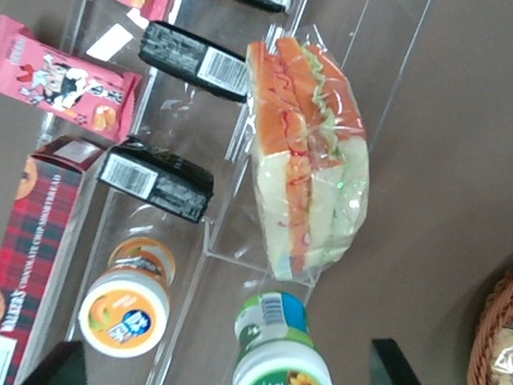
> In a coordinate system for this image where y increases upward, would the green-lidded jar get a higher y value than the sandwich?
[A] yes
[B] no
[B] no
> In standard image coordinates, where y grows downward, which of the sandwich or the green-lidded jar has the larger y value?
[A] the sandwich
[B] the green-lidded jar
[B] the green-lidded jar
